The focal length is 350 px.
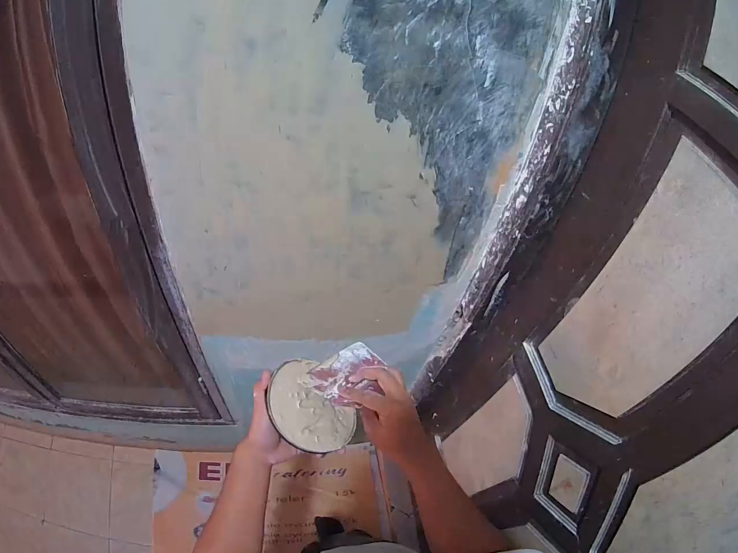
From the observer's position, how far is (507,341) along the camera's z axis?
0.731m

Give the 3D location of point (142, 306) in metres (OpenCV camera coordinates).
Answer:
(-0.457, 0.062, 0.609)

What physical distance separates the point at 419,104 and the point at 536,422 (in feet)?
2.051

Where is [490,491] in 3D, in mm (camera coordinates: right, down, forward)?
(326, 544, 740)

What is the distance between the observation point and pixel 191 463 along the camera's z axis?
1255mm

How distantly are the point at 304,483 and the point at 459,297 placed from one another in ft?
3.601

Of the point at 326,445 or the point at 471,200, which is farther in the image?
the point at 471,200

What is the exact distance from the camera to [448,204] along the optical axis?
0.562 m

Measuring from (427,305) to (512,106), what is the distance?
0.454 meters

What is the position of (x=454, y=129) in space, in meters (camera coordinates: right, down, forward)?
(0.125, -0.206, 0.460)

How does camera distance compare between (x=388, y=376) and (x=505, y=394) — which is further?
(x=505, y=394)

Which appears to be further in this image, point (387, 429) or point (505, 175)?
point (505, 175)

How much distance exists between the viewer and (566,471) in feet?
1.657

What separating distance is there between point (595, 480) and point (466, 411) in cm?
48.6

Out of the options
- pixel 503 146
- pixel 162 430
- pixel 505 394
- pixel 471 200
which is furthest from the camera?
pixel 162 430

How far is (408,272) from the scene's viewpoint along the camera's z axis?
670 millimetres

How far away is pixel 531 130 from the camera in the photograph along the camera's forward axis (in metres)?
0.477

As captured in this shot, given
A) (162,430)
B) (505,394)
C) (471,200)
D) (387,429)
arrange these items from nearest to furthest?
1. (387,429)
2. (471,200)
3. (505,394)
4. (162,430)

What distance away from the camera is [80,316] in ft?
2.983

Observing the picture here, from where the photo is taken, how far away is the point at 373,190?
516 millimetres

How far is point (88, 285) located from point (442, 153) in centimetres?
107.9

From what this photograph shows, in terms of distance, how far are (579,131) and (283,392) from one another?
58.1 centimetres

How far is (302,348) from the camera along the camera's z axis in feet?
2.626
